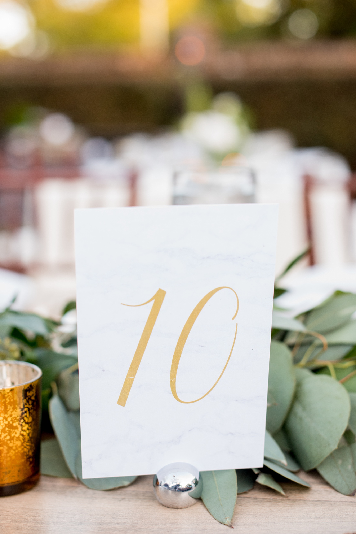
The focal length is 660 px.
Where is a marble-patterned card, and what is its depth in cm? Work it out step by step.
Location: (173, 336)
Endpoints: (156, 471), (183, 206)
Apparent span = √((183 − 156)² + (471 − 206)²) = 266 px
Actual span ≈ 16.4 cm
Distance from the camera = focal length × actual span / apparent span = 660 × 16.4 / 266 = 40.7 cm
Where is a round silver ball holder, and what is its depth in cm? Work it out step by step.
Location: (177, 485)
Endpoints: (154, 487), (202, 483)
Apparent span = √((202 − 154)² + (487 − 483)²) = 48 px
Actual span ≈ 3.0 cm
Distance from the camera = focal length × actual span / apparent span = 660 × 3.0 / 48 = 41.2 cm
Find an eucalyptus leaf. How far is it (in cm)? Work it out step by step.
Location: (316, 419)
Endpoints: (308, 470), (324, 376)
Apparent span = √((324 − 308)² + (470 − 376)²) = 95 px
Actual span ≈ 6.2 cm
Distance from the camera = focal length × actual span / apparent span = 660 × 6.2 / 95 = 43.1 cm
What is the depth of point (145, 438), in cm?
41.4
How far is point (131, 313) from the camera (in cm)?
39.9
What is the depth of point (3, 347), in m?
0.48
